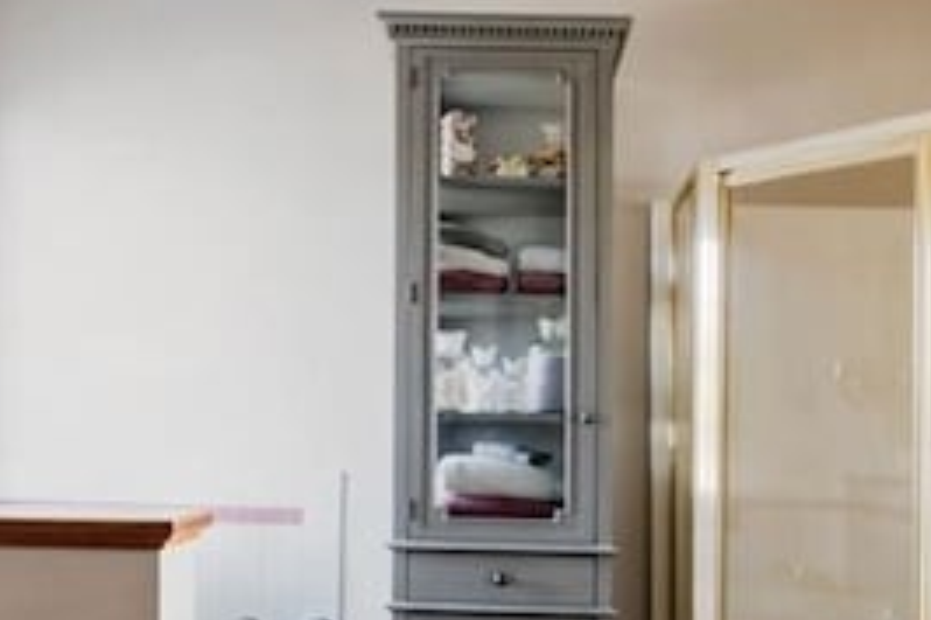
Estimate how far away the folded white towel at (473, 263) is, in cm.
252.7
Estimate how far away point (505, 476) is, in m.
2.500
